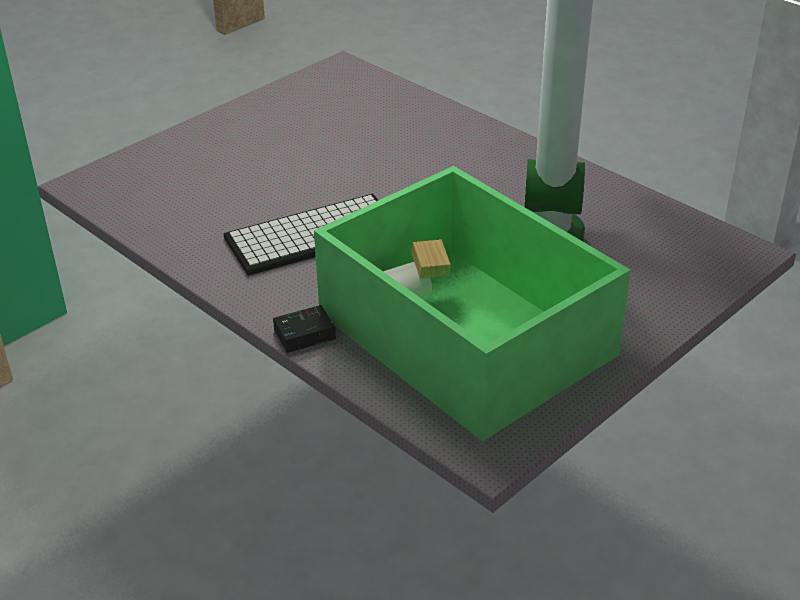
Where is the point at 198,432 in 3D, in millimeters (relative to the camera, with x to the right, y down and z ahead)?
(-476, 313, 2780)

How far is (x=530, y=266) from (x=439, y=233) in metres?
0.197

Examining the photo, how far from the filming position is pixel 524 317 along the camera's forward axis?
1963mm

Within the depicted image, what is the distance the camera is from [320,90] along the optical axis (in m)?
2.612

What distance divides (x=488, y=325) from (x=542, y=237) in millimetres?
173

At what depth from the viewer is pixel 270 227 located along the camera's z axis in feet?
7.095

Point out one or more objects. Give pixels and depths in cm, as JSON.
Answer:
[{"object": "block", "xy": [430, 259], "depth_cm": 192.6}]

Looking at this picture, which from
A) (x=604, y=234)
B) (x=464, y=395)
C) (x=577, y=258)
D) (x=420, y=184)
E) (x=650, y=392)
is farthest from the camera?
(x=650, y=392)

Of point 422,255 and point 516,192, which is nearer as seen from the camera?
point 422,255

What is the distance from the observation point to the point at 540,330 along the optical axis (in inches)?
66.84

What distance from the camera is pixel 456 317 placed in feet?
6.447

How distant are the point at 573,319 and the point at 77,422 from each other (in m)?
1.505

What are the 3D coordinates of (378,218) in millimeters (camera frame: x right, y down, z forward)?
(-36, -135, 1945)

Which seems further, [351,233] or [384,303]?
[351,233]

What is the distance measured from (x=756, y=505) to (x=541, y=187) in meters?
1.002

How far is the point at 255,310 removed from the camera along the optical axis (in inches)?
78.38

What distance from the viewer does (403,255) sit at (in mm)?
2033

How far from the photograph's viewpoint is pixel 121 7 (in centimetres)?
470.1
